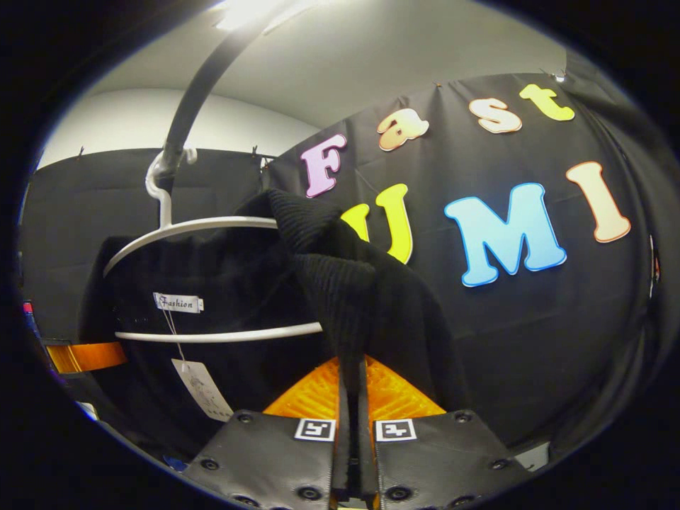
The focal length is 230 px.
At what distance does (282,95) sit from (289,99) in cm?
11.6

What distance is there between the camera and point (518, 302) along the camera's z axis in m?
0.523

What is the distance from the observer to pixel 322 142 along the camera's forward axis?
1.066m

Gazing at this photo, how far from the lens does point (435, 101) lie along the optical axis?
69.5cm

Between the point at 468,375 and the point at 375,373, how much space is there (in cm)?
74.8

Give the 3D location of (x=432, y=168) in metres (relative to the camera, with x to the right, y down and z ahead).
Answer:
(0.332, -0.359, 0.724)

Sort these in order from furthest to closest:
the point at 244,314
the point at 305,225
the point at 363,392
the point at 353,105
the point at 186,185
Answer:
the point at 353,105 → the point at 186,185 → the point at 244,314 → the point at 305,225 → the point at 363,392

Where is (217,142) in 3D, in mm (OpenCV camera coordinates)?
(-1017, -1044, 1453)

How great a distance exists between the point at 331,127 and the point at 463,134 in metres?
0.689

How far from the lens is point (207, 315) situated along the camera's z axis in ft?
0.518

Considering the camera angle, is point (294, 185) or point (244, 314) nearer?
point (244, 314)

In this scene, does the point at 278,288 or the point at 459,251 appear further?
the point at 459,251

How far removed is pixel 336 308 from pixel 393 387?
53 millimetres

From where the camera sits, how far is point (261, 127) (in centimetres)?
188.7

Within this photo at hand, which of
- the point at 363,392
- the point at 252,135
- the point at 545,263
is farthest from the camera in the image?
the point at 252,135

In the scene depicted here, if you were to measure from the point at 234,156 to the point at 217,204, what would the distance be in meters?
0.464

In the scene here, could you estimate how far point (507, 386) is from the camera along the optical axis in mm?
485

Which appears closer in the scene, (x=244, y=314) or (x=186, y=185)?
(x=244, y=314)

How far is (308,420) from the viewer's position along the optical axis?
6.0cm

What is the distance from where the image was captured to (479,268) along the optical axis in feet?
2.008

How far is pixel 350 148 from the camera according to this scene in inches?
37.67

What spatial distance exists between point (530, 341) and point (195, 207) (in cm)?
168.2

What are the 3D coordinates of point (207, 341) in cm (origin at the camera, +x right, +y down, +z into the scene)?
(-10.7, 7.7, 14.6)
